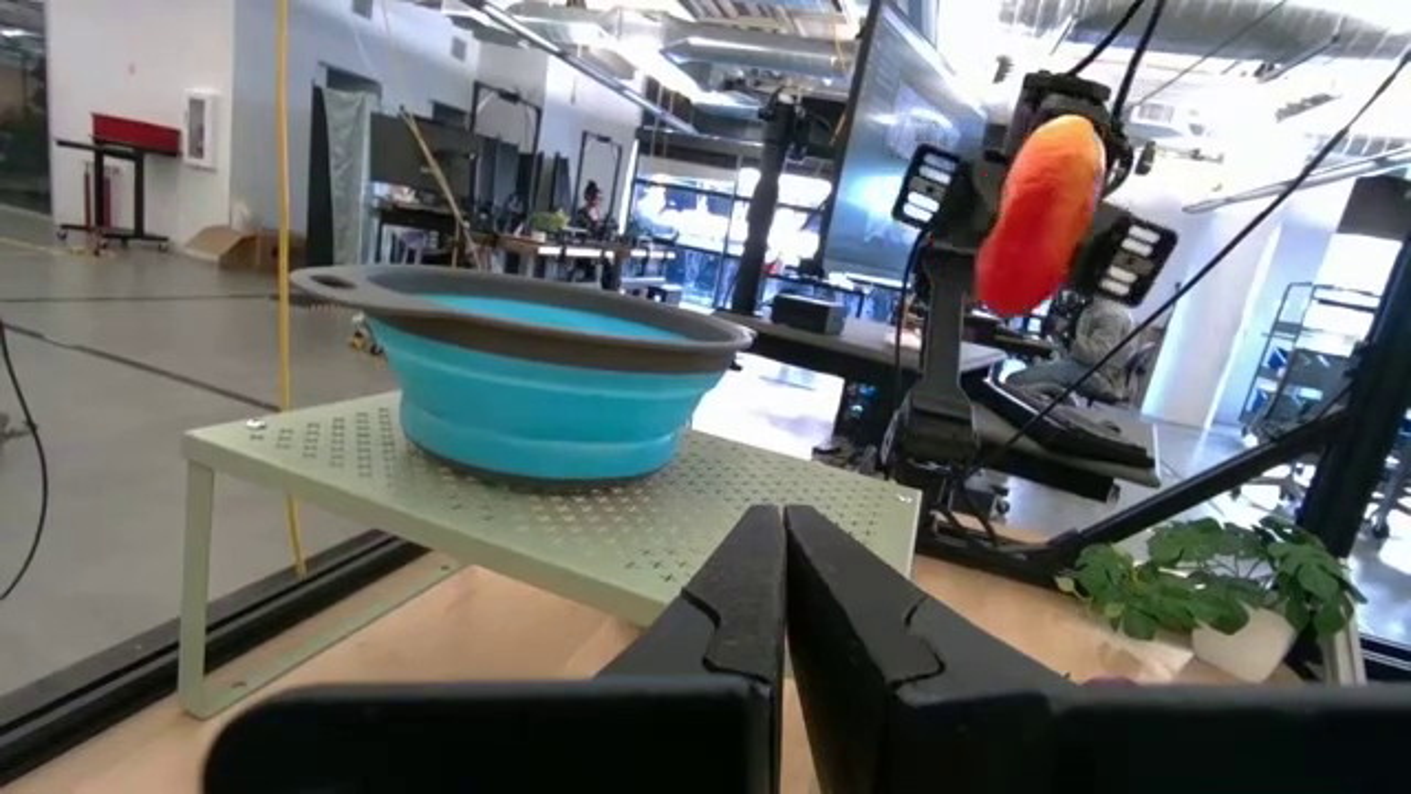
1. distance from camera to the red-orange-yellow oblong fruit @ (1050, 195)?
Somewhere near 0.401 m.
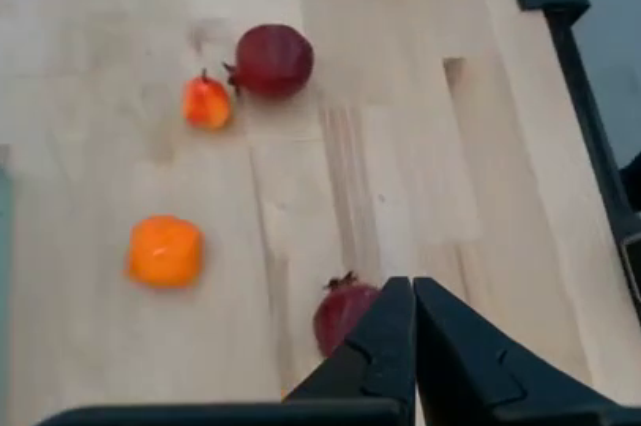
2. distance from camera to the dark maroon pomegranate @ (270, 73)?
Somewhere near 0.303 m.
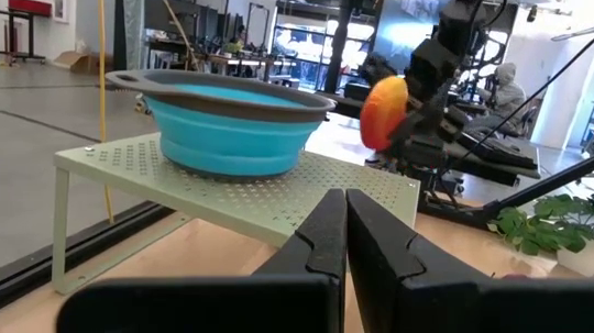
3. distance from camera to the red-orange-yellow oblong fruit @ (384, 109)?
Somewhere near 0.496 m.
